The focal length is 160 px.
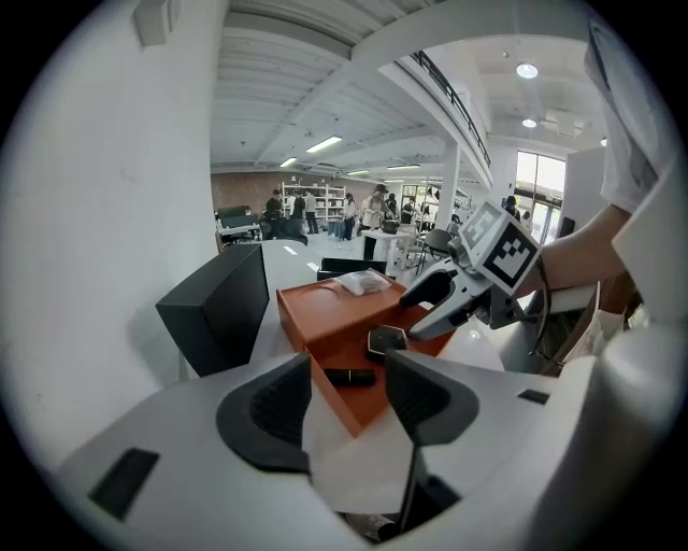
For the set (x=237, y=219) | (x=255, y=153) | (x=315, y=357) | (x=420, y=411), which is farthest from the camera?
(x=255, y=153)

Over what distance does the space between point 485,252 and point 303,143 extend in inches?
178.76

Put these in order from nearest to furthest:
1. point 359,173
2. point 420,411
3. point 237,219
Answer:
point 420,411
point 237,219
point 359,173

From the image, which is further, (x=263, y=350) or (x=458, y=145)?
(x=458, y=145)

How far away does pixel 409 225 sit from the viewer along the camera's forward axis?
10.356 ft

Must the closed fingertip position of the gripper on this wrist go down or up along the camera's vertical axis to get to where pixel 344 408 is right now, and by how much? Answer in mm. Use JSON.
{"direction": "down", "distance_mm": 90}

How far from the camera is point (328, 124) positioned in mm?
2408

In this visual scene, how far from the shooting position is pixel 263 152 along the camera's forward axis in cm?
334.5

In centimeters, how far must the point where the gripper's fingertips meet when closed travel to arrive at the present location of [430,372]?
6.2

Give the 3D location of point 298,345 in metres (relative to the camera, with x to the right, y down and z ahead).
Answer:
(-0.071, 0.109, 0.233)

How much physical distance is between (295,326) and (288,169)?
587.4 centimetres

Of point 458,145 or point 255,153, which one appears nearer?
point 458,145

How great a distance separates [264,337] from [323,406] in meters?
0.173

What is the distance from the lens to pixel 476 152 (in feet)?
8.682

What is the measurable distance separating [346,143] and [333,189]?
154.2cm

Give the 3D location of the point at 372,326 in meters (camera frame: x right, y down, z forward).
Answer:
(0.051, 0.095, 0.289)

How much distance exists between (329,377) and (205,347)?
16.5 centimetres

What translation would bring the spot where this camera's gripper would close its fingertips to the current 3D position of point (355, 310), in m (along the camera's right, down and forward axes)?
(0.010, 0.009, 0.168)

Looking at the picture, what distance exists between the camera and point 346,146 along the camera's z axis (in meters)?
3.438

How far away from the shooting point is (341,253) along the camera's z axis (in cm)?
373.2

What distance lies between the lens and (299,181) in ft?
15.510

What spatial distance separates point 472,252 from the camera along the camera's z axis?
0.149 m

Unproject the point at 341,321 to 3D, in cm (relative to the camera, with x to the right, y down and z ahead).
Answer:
(-0.6, 7.4, 25.2)

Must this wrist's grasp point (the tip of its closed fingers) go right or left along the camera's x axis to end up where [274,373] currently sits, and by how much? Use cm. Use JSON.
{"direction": "left", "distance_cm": 3.9}

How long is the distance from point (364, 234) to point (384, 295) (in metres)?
2.710

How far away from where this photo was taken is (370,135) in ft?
9.240
